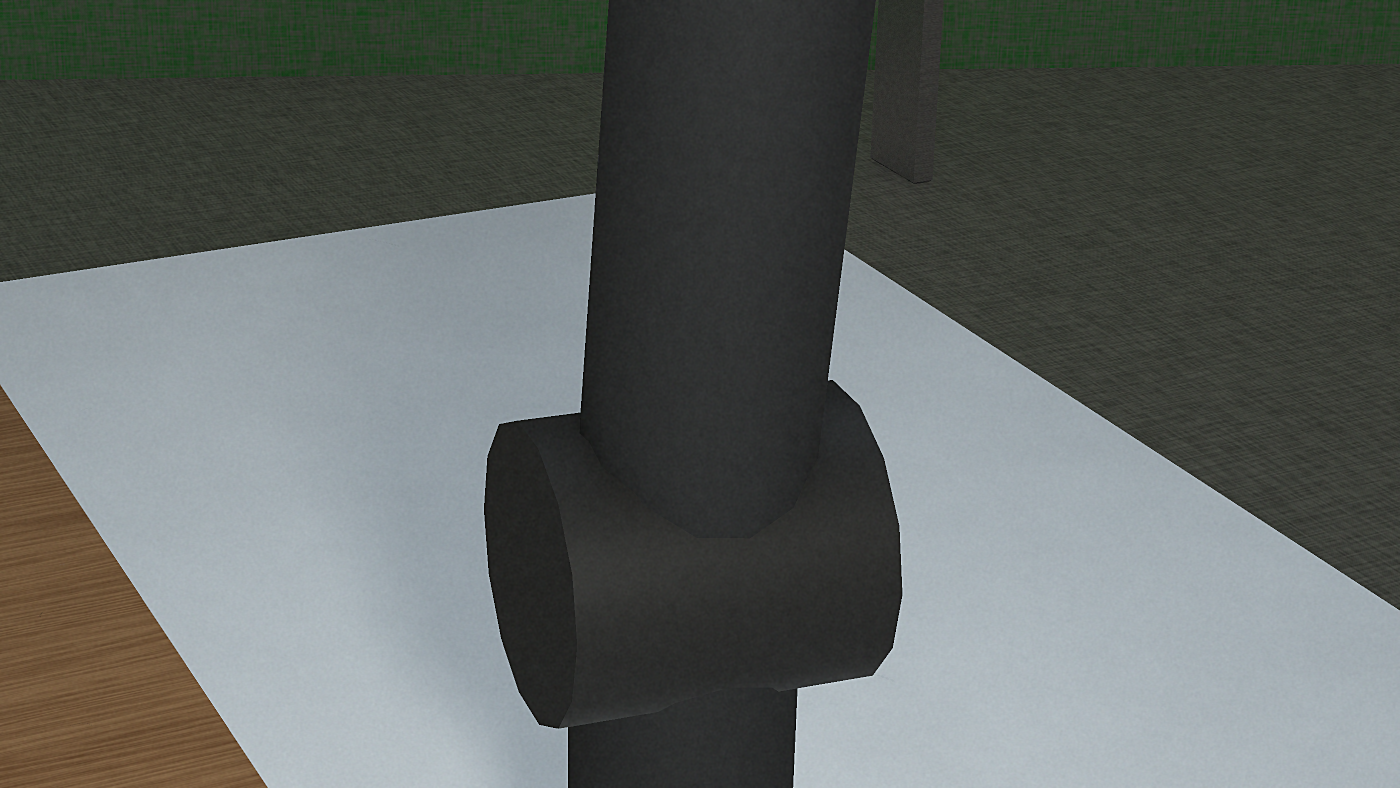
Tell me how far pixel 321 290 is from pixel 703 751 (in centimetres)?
50.7

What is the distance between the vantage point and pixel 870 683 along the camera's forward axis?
779 millimetres

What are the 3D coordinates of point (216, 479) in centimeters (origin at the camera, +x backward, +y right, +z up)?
(-89.0, -15.7, -2.8)

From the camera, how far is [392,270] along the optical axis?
1.064 meters

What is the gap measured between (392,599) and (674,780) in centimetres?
26.1

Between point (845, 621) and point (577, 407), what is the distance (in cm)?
39.7

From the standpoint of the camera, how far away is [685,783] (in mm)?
573

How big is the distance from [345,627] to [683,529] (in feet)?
0.911

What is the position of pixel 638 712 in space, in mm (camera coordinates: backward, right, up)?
(-564, -13, -66)

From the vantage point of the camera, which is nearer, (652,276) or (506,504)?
(652,276)

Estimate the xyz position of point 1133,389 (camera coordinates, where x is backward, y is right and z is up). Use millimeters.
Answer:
(-3263, 517, 5)

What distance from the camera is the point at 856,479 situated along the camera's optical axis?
1.836 ft

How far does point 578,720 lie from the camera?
559 mm

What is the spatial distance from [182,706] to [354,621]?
0.217 feet

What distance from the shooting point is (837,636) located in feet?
1.847

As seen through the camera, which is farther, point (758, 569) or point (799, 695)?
point (799, 695)

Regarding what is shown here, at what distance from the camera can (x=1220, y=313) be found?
3.492 meters

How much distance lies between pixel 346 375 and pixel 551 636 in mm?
428

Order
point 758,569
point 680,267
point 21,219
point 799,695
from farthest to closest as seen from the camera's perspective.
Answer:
point 21,219 > point 799,695 > point 758,569 > point 680,267

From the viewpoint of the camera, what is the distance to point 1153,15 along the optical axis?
4.439 meters

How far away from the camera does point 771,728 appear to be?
577mm

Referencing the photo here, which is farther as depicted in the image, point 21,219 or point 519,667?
point 21,219

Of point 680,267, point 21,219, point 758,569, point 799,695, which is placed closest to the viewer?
point 680,267
